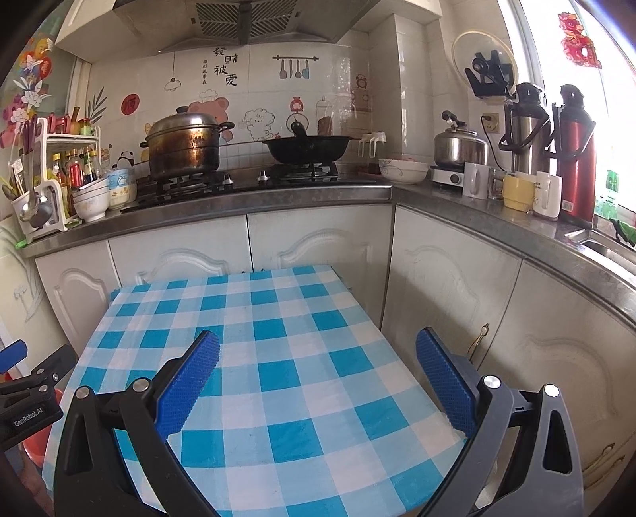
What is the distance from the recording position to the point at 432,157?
93.3 centimetres

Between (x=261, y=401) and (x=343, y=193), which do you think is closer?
(x=261, y=401)

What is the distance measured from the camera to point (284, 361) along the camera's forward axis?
355mm

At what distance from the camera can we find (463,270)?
45.3 centimetres

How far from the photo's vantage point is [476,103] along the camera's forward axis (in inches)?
27.93

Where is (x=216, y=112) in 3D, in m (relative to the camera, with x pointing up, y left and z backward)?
(0.657, 0.452, -0.852)

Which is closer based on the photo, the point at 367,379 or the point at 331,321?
the point at 367,379

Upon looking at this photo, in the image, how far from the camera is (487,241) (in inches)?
14.87

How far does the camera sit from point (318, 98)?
0.950 metres

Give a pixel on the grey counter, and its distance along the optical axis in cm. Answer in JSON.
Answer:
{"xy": [278, 195], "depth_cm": 55.7}

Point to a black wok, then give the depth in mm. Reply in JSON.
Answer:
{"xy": [308, 147], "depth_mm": 690}

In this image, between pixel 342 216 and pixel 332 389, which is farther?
pixel 342 216

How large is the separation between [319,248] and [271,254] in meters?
0.132

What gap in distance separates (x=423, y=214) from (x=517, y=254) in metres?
0.279

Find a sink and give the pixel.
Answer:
[608,243]

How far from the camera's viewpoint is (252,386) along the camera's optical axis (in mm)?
305

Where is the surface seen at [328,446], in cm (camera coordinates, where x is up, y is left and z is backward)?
(-21.0, -1.0, -22.4)

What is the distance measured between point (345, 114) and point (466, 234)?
89.1 centimetres

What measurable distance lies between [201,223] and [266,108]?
68.9 cm

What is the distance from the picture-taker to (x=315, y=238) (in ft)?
2.154
